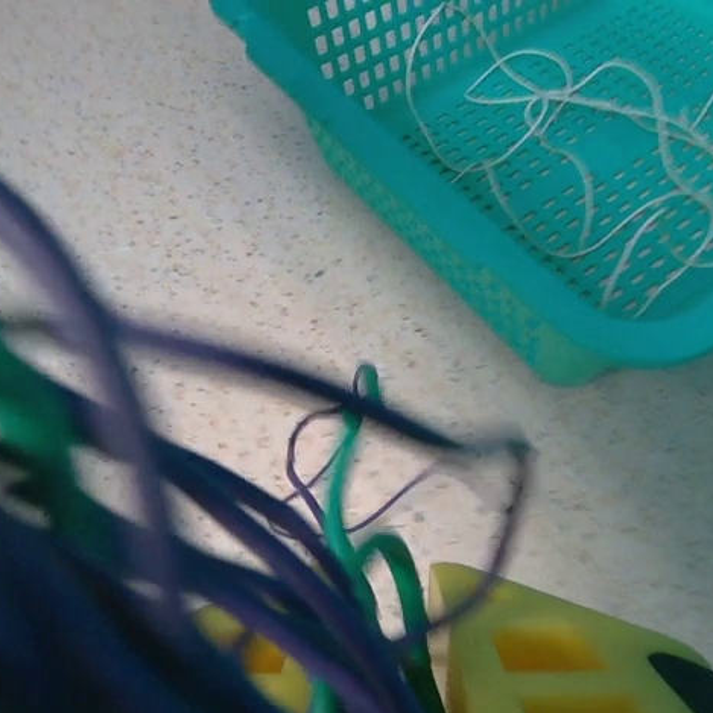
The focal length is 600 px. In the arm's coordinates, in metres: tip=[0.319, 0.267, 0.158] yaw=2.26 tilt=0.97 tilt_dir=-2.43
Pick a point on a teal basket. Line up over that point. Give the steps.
Teal basket: pixel (333, 53)
Where the gripper would land: (401, 657)
Offset right in the image ≈ -0.029 m
Offset up in the image ≈ 0.281 m
Image right, in the arm's axes = (cos(yaw), sin(yaw)) = (cos(2.26), sin(2.26)) = (-0.636, 0.772)
Image up, in the arm's axes = (-sin(yaw), cos(yaw)) = (-0.772, -0.636)
Move = offset right * image right + offset up * image up = -0.029 * (-0.636, 0.772) + 0.281 * (-0.772, -0.636) = (-0.198, -0.201) m
Goal = tip + move = (0.319, 0.267) + (-0.198, -0.201) = (0.121, 0.066) m
Length of the move = sqrt((-0.198)^2 + (-0.201)^2) = 0.282 m
Lined up already (within 0.02 m)? 0.282 >= 0.02, so no
